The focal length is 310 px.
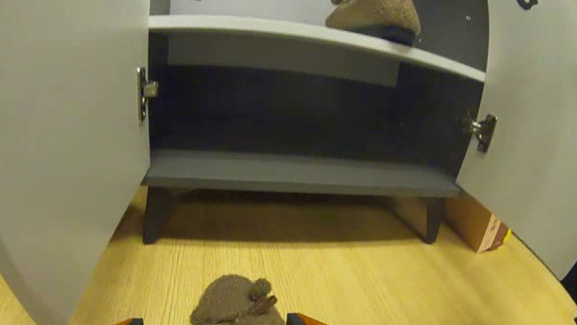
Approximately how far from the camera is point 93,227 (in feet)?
0.64

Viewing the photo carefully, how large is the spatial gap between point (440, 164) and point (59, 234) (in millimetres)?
584

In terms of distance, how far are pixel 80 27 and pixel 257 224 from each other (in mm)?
416

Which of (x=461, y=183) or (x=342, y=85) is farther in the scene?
(x=342, y=85)

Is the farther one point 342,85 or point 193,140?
point 342,85

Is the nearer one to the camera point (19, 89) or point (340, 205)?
point (19, 89)

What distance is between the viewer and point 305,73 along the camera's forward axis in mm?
636

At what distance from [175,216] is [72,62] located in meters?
0.38

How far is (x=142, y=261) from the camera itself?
14.11 inches

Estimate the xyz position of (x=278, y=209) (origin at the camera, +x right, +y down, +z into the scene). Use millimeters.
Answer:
(-17, 96, 538)

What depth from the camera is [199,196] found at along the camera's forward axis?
535 mm

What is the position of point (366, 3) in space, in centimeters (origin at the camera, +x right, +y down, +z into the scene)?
(12.5, -25.3, 36.4)

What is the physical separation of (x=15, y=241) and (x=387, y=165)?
1.638 ft

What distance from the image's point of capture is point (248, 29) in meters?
0.31

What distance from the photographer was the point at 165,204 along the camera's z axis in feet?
1.33

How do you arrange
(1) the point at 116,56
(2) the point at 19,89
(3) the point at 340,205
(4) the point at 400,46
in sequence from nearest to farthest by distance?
(2) the point at 19,89
(1) the point at 116,56
(4) the point at 400,46
(3) the point at 340,205

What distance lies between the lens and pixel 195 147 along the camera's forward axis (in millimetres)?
450

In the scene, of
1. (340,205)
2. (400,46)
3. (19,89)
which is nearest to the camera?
(19,89)

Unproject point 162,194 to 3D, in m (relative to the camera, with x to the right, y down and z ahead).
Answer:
(-0.178, 0.051, 0.398)

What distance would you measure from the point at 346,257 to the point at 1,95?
18.32 inches

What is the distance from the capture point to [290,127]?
0.61 m

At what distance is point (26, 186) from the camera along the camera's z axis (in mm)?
109

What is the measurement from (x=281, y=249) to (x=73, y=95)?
0.37 m
